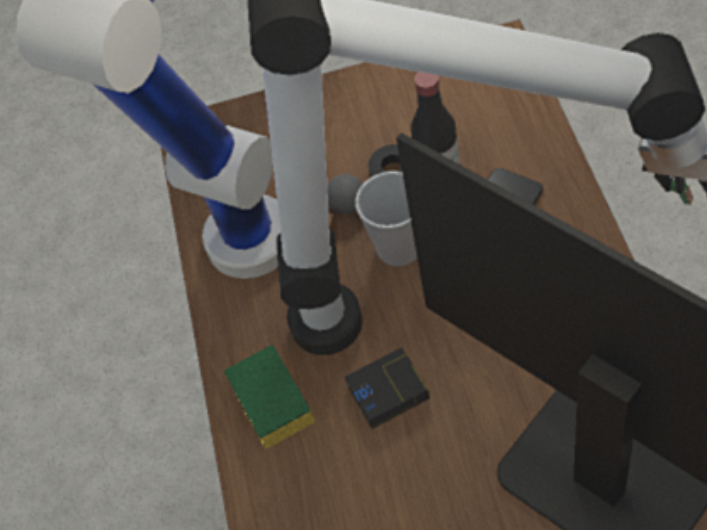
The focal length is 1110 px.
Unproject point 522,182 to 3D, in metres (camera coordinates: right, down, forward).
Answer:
(0.236, -0.115, 1.547)

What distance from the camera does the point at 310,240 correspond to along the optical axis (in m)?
1.267

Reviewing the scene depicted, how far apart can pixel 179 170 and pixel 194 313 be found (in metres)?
0.222

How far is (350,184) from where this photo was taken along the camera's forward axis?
153.0 centimetres

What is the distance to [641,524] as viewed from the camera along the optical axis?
126.1cm

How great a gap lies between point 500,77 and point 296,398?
519 millimetres

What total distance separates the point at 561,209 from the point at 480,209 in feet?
1.712

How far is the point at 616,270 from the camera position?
0.944 meters

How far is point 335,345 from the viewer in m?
1.430

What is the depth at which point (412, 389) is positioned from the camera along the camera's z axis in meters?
1.375

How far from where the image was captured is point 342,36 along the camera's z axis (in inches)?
39.61

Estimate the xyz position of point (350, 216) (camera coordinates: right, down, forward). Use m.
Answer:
(-0.003, -0.069, 1.568)

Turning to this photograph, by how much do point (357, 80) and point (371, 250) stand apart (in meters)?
0.319

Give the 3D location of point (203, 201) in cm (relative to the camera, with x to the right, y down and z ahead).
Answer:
(-21.9, -9.3, 162.1)

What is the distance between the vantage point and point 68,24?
3.451ft

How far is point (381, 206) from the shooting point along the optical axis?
1500 mm
